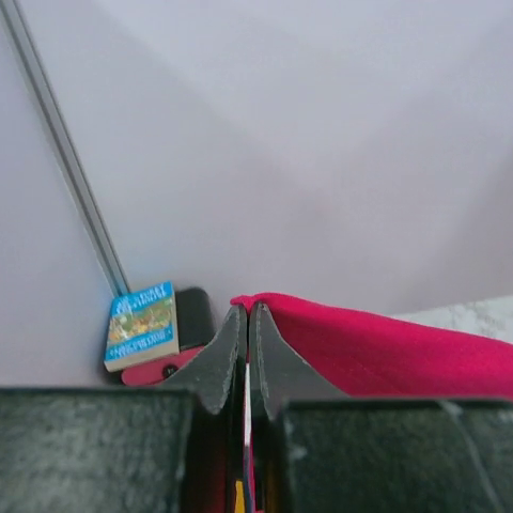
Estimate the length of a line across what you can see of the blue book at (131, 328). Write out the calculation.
Real size ~ 13.1 cm
Opposite edges: (108, 335), (175, 316)
Size in the image = sqrt((175 - 108)**2 + (335 - 316)**2) = 70 px
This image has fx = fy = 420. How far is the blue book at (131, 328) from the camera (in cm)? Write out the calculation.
Distance = focal length * real size / size in the image = 420 * 13.1 / 70 = 78.6 cm
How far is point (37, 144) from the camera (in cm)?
68.1
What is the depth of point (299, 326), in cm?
15.6
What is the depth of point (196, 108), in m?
0.739
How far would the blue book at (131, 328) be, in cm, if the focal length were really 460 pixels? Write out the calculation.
Distance = focal length * real size / size in the image = 460 * 13.1 / 70 = 86.1 cm
